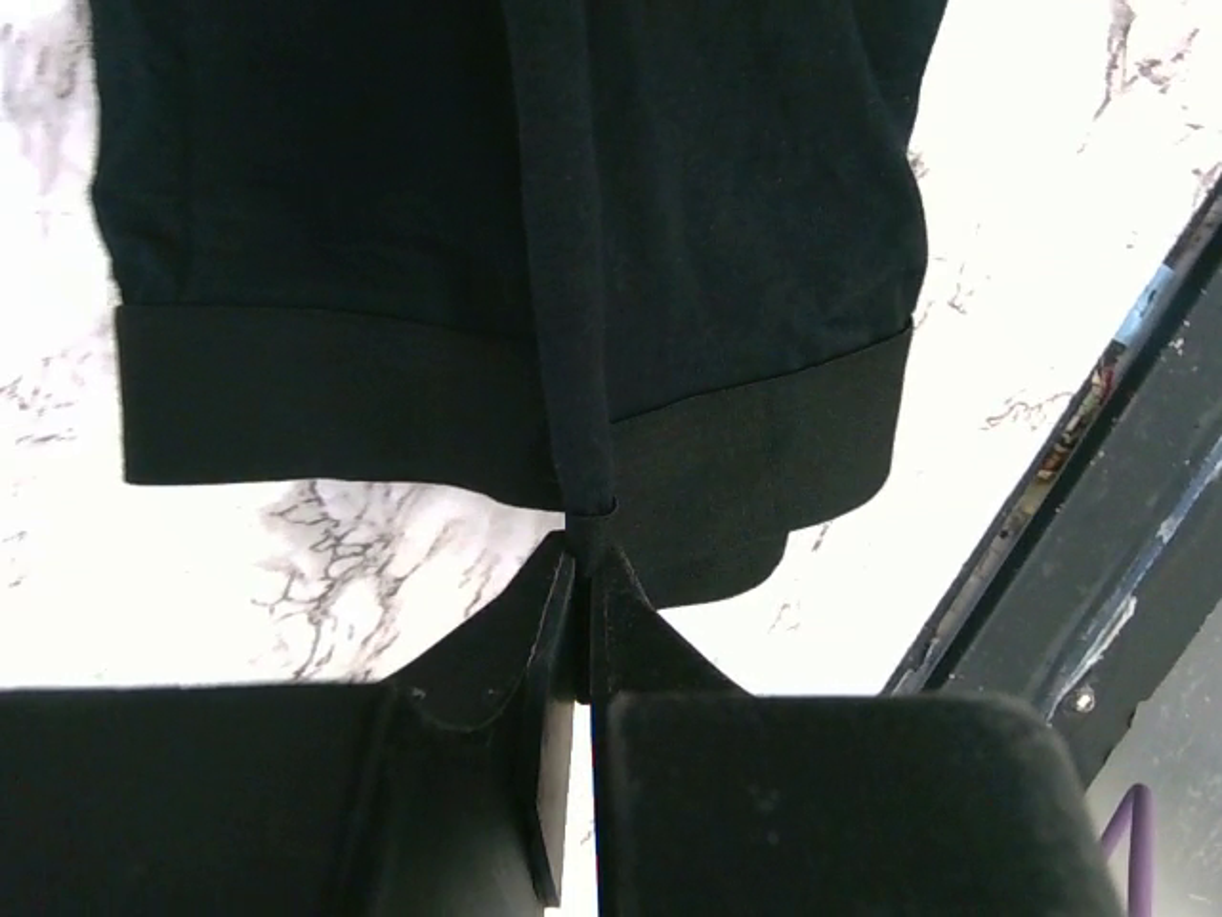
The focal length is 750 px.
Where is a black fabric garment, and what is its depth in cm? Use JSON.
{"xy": [579, 256], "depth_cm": 17.3}
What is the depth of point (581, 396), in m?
0.174
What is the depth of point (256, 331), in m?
0.166
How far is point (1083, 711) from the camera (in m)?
0.328
